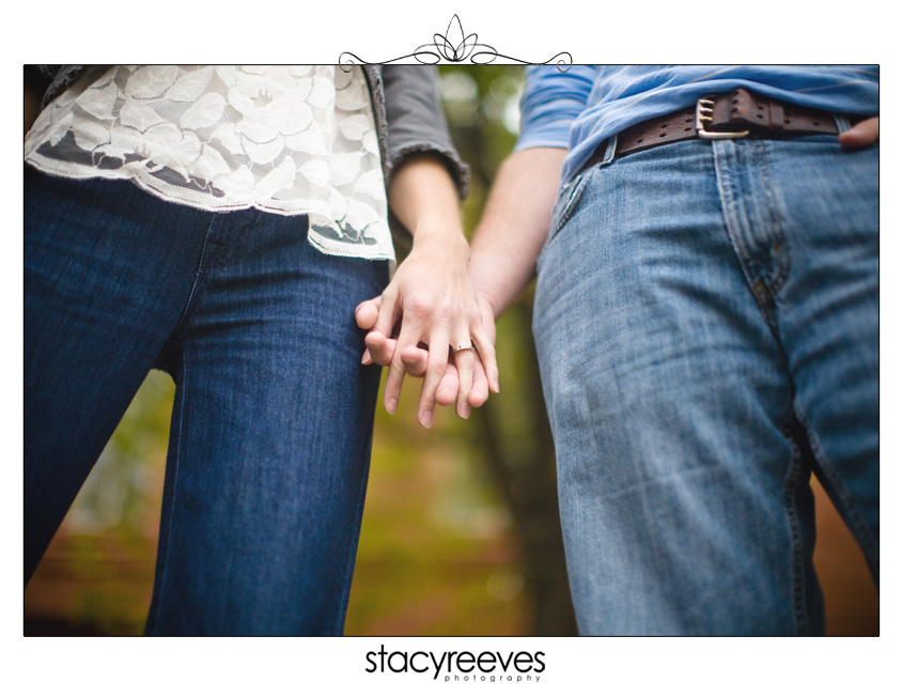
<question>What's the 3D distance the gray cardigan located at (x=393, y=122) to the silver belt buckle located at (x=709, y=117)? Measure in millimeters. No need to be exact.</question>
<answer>Around 376mm.</answer>
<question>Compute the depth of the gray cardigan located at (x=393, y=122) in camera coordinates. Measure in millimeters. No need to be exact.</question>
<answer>Around 844mm.</answer>
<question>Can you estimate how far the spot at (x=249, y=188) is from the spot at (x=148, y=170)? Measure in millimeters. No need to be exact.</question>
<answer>Around 95mm.</answer>
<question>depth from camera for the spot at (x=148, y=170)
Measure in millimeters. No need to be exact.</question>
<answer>Around 669mm.</answer>
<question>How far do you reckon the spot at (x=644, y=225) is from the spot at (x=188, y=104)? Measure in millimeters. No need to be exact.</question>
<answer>Around 465mm.</answer>
